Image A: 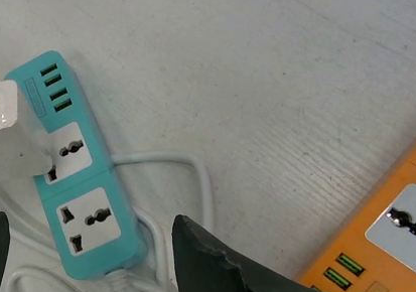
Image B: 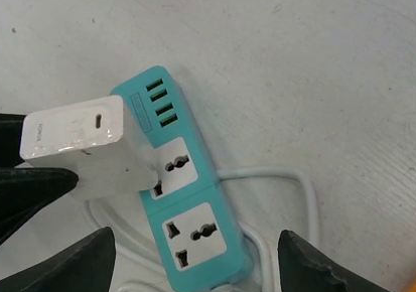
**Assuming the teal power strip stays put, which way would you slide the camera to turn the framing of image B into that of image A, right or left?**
right

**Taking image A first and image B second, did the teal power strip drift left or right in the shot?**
right

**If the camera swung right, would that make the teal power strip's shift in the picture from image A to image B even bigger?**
no

